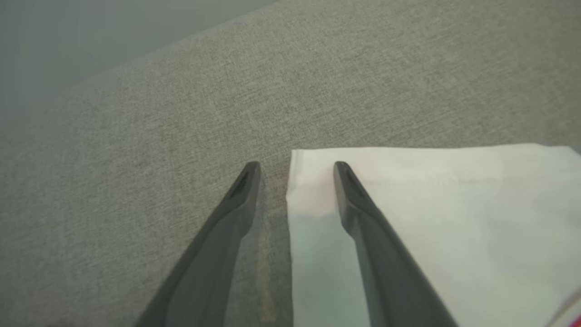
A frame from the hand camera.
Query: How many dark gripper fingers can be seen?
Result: Two fingers
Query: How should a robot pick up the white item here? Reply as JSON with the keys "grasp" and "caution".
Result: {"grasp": "pinch a corner or edge between the fingertips and lift slowly", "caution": "it looks like thin, soft fabric, so avoid snagging or bunching it"}
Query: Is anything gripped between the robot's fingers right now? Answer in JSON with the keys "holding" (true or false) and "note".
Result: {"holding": false, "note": "the fingers are open with nothing clamped between them"}
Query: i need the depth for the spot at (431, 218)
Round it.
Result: 10 cm
